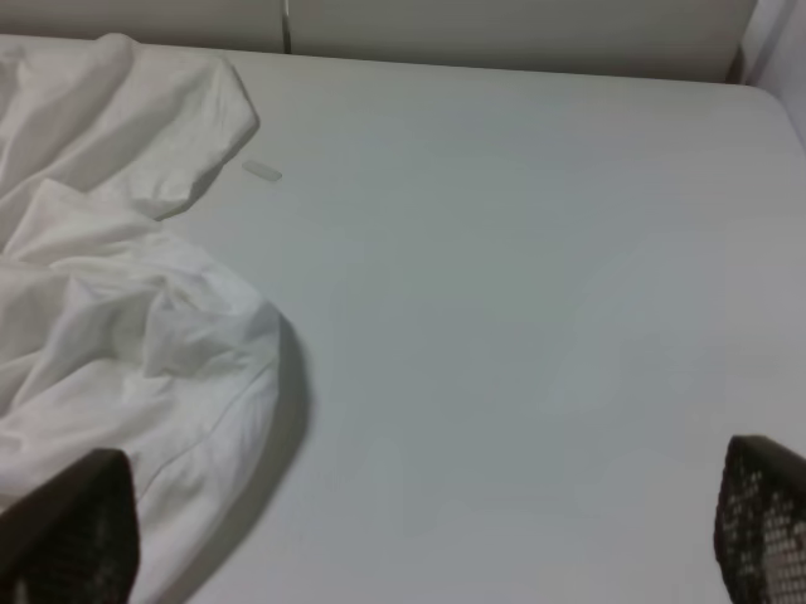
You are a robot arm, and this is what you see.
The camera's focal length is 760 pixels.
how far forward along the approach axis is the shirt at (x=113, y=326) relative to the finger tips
roughly 28.4 centimeters
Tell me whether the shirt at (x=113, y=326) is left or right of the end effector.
left
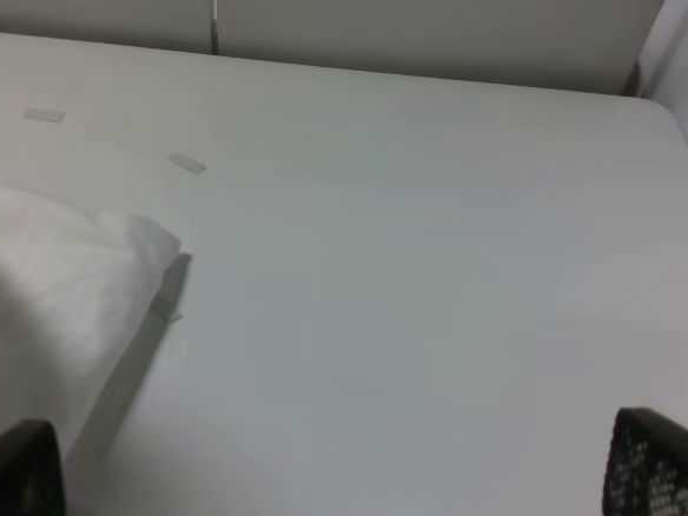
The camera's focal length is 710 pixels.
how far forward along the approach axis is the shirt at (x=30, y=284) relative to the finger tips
roughly 29.6 centimeters
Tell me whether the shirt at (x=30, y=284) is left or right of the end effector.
left
